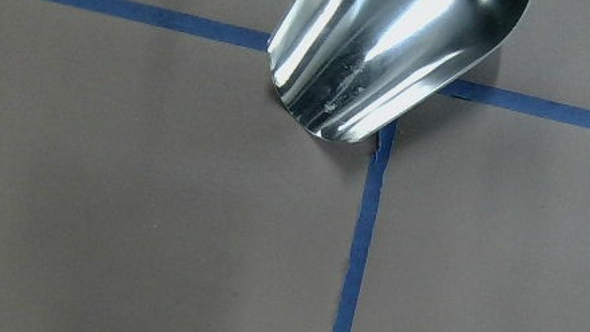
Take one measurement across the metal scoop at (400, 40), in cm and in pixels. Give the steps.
True span ≈ 11.9 cm
Endpoints: (270, 40), (502, 40)
Span in pixels = 502 − 270 = 232 px
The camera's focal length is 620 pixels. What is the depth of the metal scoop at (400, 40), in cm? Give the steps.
Distance = focal length × true span / span in pixels = 620 × 11.9 / 232 = 31.8 cm
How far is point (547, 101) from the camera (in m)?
0.35
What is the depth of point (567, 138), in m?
0.35
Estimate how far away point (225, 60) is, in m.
0.34
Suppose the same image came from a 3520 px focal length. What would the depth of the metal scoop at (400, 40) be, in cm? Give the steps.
Distance = focal length × true span / span in pixels = 3520 × 11.9 / 232 = 180.6 cm
